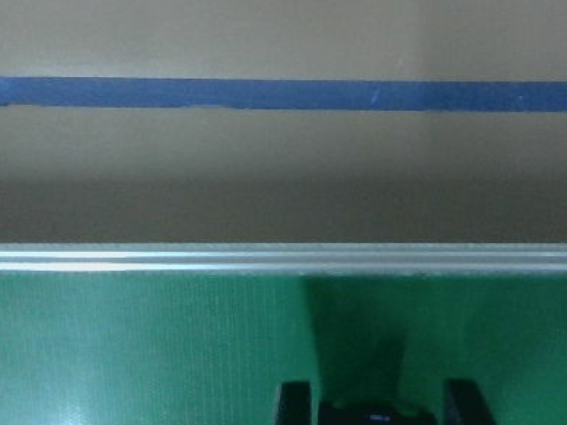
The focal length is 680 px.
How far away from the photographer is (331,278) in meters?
0.169

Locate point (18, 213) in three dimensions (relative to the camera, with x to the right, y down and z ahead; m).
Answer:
(-0.093, 0.000, 0.246)

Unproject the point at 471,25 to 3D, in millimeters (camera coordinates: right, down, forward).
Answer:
(63, -63, 221)

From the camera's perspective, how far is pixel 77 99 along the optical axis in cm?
23.7

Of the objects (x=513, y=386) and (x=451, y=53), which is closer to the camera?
(x=513, y=386)

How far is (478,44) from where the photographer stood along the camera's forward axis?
222mm

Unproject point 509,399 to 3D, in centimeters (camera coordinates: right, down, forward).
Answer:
(5.7, 4.7, 17.0)

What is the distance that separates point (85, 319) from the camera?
0.177 metres

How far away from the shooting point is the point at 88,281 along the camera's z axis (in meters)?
0.175

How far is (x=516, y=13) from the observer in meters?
0.219

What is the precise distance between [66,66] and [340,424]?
15.5cm

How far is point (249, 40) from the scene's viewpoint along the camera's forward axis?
0.750 feet

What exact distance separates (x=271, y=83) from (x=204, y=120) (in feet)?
0.087

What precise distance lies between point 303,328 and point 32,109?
13.1 centimetres

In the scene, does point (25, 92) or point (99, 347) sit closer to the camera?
point (99, 347)

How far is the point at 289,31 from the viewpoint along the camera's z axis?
227mm

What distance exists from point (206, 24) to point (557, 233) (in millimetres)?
140

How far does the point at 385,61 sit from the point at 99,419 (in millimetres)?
140

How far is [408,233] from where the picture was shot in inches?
9.24

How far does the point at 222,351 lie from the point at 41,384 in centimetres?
4.8

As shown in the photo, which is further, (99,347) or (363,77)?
(363,77)
